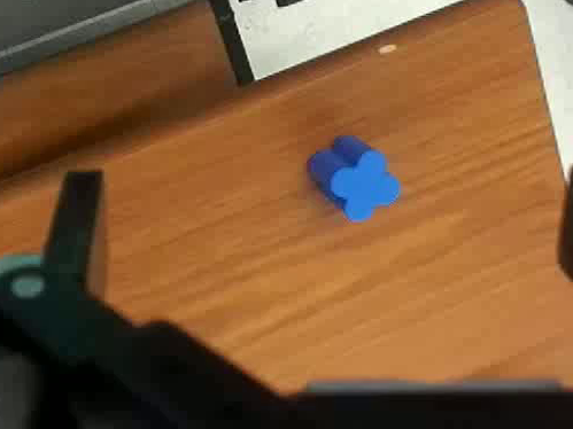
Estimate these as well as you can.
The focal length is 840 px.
How wide is the blue block at x=358, y=179 from the gripper's point of view?
1: 21 cm
2: 9 cm
3: 4 cm
4: 45 cm
Answer: 3: 4 cm
